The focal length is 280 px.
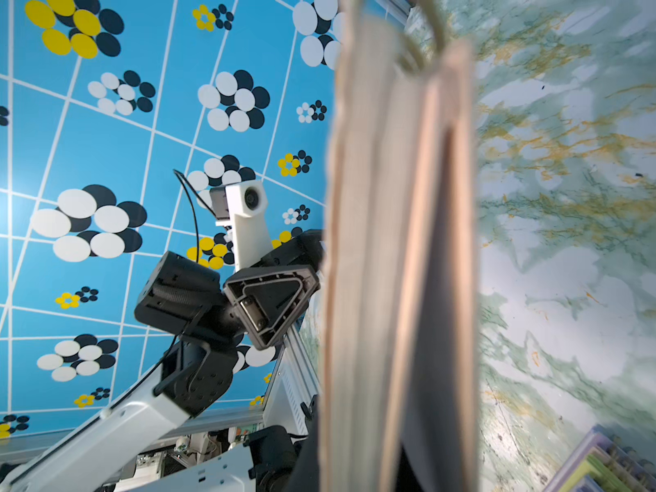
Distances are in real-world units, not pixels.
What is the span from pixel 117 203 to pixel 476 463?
24.08 inches

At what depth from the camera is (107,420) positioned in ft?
1.01

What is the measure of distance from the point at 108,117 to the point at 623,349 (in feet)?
2.25

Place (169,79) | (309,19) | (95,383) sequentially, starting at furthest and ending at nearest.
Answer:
(95,383) > (309,19) > (169,79)

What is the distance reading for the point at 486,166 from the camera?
319 millimetres

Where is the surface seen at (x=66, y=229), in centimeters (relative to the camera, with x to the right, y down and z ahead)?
(-44.6, -2.6, 49.5)

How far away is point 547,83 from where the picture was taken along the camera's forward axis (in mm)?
274

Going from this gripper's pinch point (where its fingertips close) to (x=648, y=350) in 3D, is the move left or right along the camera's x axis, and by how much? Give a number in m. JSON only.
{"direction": "right", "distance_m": 0.229}

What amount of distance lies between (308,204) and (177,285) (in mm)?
378

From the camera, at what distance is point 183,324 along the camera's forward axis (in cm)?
30.7

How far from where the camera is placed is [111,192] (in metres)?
0.50

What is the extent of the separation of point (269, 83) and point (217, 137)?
0.14 meters

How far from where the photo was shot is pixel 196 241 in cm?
58.0

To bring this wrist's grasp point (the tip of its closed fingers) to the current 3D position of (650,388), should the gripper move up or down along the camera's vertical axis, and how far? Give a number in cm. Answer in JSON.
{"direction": "down", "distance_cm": 4.7}

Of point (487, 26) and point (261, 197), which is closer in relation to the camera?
point (261, 197)

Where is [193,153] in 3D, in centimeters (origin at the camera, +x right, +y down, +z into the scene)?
(-24.6, -15.9, 51.8)

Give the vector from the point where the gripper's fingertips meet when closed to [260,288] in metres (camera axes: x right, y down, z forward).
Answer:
(-0.061, -0.016, 0.138)

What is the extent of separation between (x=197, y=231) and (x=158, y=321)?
288 millimetres

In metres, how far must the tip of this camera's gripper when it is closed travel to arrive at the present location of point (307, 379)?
0.55

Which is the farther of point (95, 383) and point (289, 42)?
point (95, 383)

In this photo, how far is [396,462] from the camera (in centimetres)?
6.4

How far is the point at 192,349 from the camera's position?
32.1cm

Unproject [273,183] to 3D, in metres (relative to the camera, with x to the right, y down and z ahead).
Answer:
(-0.114, -0.126, 0.592)

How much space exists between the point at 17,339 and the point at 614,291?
34.14 inches

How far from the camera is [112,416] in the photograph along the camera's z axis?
0.31 m

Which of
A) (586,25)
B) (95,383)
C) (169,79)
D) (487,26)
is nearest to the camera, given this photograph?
(586,25)

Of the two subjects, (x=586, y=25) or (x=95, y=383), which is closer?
(x=586, y=25)
